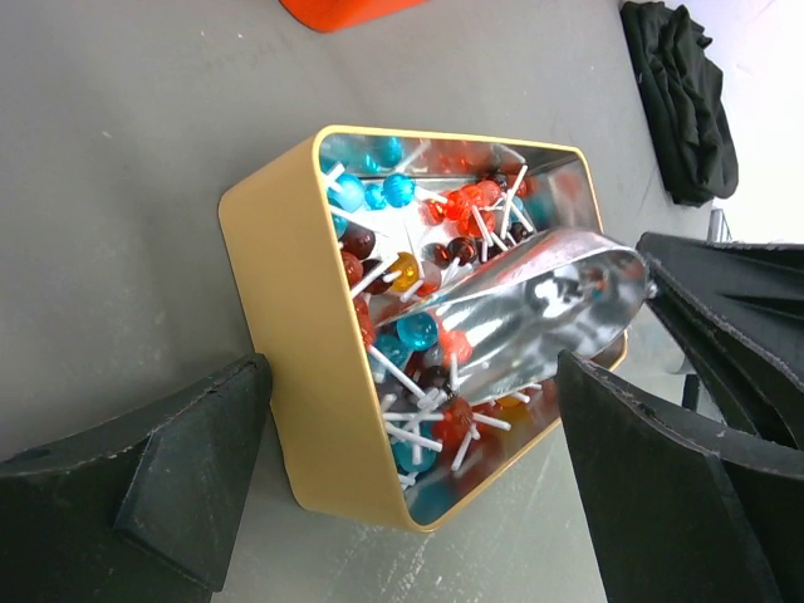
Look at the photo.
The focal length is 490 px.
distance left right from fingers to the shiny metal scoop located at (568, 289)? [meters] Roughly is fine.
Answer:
0.05m to the right
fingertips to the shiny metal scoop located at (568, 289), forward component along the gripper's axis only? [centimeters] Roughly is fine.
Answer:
about 3cm
